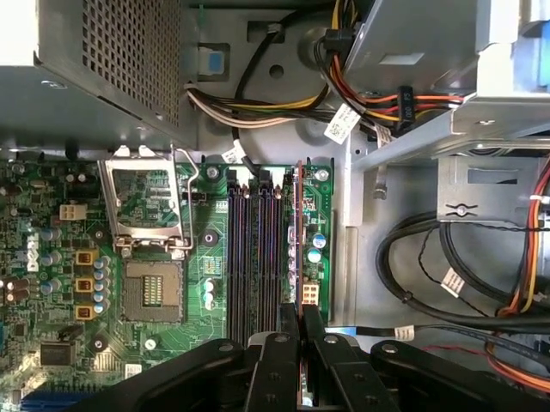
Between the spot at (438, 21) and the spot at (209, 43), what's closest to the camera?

the spot at (438, 21)

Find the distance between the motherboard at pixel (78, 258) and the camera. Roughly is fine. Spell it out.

twenty-two centimetres

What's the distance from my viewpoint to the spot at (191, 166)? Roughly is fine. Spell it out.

twenty-two centimetres

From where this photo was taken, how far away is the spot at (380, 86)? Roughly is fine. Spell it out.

twenty centimetres

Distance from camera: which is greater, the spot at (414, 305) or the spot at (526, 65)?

the spot at (414, 305)

